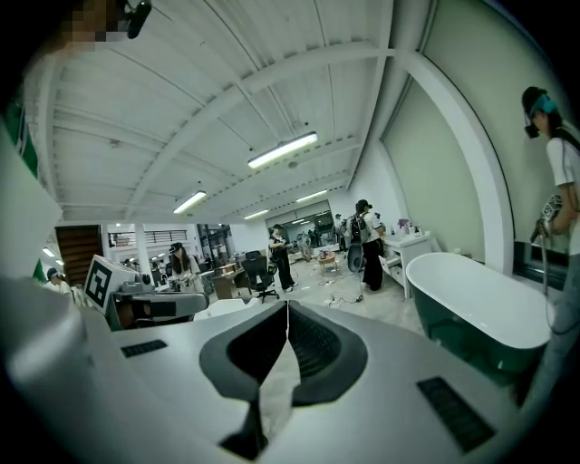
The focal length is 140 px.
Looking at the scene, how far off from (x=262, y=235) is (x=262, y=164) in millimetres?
2509

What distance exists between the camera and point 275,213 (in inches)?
190.78

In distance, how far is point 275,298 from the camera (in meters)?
2.81

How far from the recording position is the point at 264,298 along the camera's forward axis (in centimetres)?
279.6

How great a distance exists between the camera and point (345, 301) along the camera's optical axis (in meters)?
1.98

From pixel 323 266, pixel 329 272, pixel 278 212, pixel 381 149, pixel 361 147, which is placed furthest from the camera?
pixel 278 212

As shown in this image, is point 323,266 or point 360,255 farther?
point 323,266

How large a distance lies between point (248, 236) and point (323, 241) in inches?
105.36

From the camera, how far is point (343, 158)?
3.22 metres

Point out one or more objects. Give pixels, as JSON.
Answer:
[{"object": "tub", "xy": [471, 298]}]

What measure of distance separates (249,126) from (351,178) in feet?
11.94

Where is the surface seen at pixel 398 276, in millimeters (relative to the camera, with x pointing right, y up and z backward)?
(1575, -607, -1648)

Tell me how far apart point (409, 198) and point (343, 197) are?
277.7 centimetres

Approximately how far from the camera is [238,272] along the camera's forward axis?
3182mm

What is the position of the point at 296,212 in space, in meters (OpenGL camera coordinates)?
(0.232, 0.810, -4.821)

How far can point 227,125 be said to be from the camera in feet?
4.80

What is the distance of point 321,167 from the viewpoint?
3.53 m

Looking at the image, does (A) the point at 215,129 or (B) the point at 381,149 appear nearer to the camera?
(A) the point at 215,129
